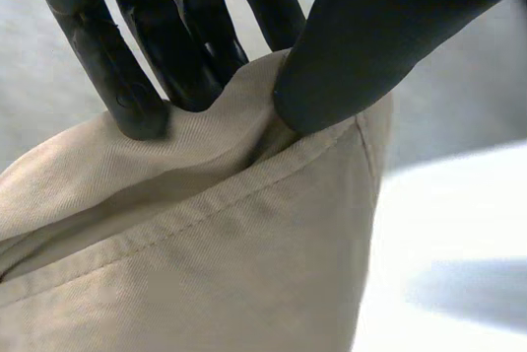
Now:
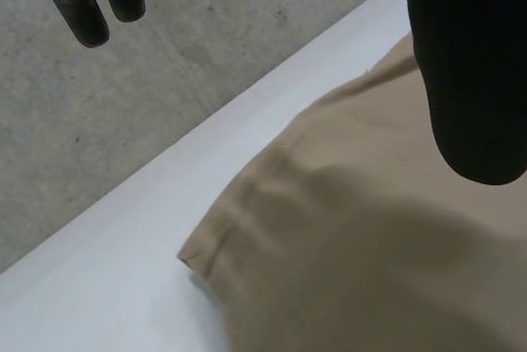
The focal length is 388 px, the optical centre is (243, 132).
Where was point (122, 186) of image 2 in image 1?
out of view
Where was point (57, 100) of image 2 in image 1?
out of view
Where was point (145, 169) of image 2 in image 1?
out of view
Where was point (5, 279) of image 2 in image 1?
out of view
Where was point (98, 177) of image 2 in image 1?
out of view
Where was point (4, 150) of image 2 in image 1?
out of view
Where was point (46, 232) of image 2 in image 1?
out of view
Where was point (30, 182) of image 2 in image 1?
out of view
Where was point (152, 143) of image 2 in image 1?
out of view
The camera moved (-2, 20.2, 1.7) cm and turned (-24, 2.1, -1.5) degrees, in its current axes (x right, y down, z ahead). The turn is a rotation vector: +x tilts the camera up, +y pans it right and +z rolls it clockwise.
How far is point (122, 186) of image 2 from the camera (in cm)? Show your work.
In image 1: out of view, so can't triangulate
Depth ≈ 62.3 cm
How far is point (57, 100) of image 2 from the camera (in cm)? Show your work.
In image 1: out of view, so can't triangulate
Depth ≈ 59.8 cm
